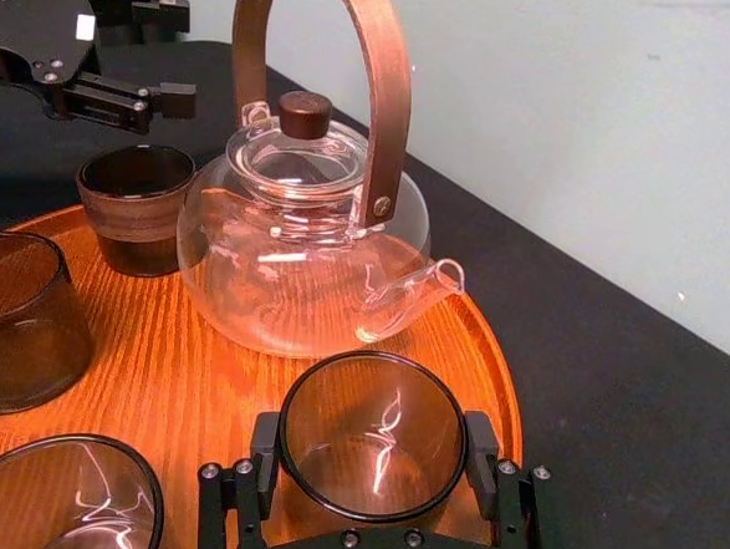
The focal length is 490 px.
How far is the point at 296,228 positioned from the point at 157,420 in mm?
114

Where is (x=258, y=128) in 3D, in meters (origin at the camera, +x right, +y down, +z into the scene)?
(-0.058, -0.080, 0.267)

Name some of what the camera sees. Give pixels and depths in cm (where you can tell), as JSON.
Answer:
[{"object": "glass", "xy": [372, 431]}, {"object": "tray", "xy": [203, 385], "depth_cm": 25.1}]

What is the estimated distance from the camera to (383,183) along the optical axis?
0.213 metres

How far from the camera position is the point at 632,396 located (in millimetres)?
274

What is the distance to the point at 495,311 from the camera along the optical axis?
32.1 centimetres

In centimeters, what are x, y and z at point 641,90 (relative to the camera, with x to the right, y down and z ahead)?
(17.3, -11.5, 30.9)

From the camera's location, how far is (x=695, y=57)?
281mm

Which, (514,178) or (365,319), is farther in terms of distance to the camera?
(514,178)

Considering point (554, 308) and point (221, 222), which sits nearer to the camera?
point (221, 222)

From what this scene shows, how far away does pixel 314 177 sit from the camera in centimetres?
24.3

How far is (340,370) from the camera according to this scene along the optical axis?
0.624ft

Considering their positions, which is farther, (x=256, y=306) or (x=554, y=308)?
(x=554, y=308)

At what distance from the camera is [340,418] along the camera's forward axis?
202 mm

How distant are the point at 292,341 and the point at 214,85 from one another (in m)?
0.478

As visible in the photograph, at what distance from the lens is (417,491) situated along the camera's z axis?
191 millimetres

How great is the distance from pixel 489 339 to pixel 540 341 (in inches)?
1.68

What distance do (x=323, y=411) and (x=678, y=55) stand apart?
284mm
